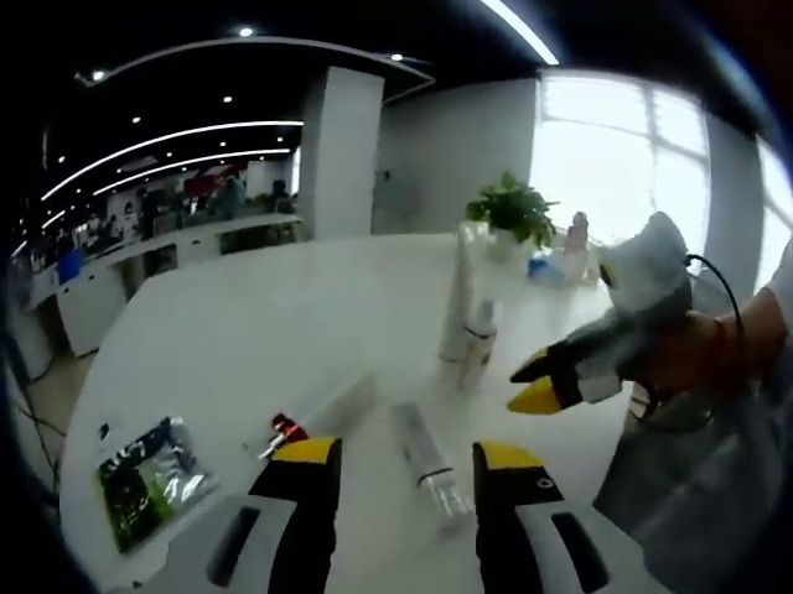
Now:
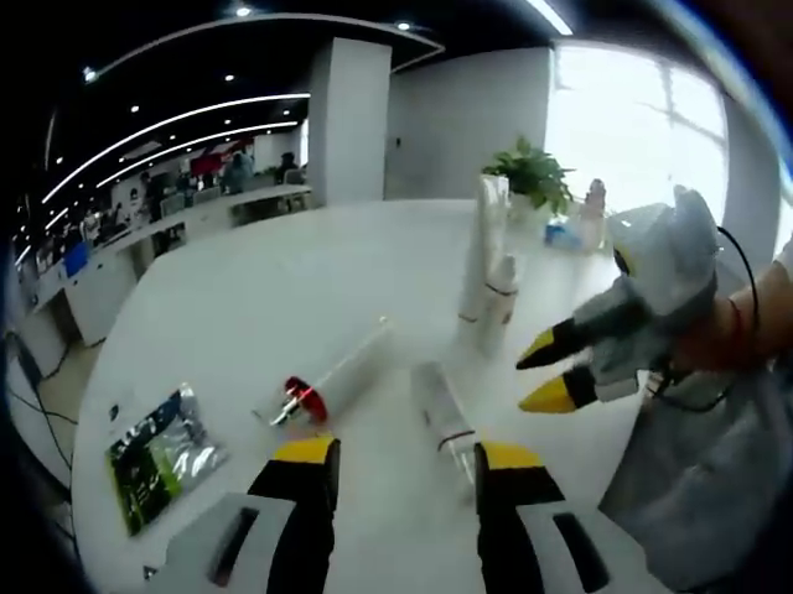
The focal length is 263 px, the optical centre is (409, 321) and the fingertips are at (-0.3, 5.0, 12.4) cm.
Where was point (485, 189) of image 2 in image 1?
[464, 235]
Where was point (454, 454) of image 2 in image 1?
[432, 490]
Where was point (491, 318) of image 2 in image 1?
[470, 359]
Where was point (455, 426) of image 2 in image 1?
[433, 464]
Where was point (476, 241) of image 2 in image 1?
[457, 282]
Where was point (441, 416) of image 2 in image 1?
[420, 454]
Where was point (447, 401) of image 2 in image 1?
[426, 440]
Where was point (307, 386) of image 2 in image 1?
[293, 423]
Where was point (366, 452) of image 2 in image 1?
[349, 487]
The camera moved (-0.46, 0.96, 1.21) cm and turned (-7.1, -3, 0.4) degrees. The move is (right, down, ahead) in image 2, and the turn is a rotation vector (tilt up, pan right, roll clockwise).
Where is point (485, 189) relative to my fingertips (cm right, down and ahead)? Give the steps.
Match in image 1: (464, 235)
Lens distortion: too large to triangulate
Estimated depth ≈ 20.2 cm
Right of the camera ≈ 6.6 cm
Down from the camera ≈ -11.6 cm
Offset = (right, down, depth) − fingertips = (6.6, -11.6, 20.2) − (-0.3, 5.0, 12.4) = (6.9, -16.6, 7.8) cm
Would closing now pinch that exact spot? no
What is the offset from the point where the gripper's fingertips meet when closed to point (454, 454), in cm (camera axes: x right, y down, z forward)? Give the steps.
Match in image 1: (432, 490)
Lens distortion: too large to triangulate
Estimated depth ≈ 16.5 cm
Right of the camera ≈ 3.1 cm
Down from the camera ≈ 9.3 cm
Offset = (right, down, depth) − fingertips = (3.1, 9.3, 16.5) − (-0.3, 5.0, 12.4) = (3.4, 4.3, 4.1) cm
Would closing now pinch that exact spot? no
